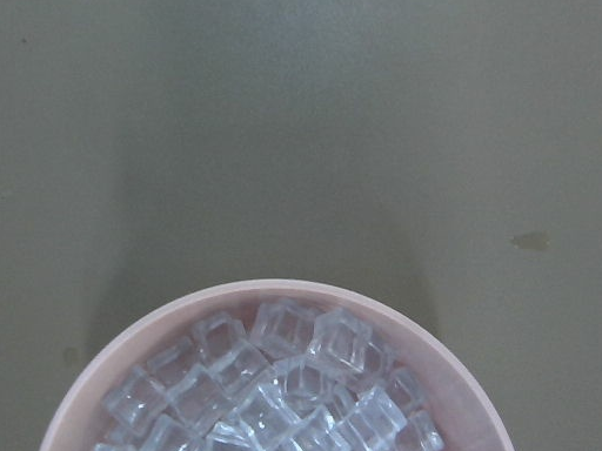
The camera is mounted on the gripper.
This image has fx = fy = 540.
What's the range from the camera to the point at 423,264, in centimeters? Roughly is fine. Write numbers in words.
thirty-two centimetres
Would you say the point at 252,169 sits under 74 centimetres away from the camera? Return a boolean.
true
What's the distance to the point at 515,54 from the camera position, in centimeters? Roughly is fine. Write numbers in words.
thirty-three centimetres
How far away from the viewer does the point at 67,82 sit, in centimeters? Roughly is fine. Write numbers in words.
thirty-two centimetres
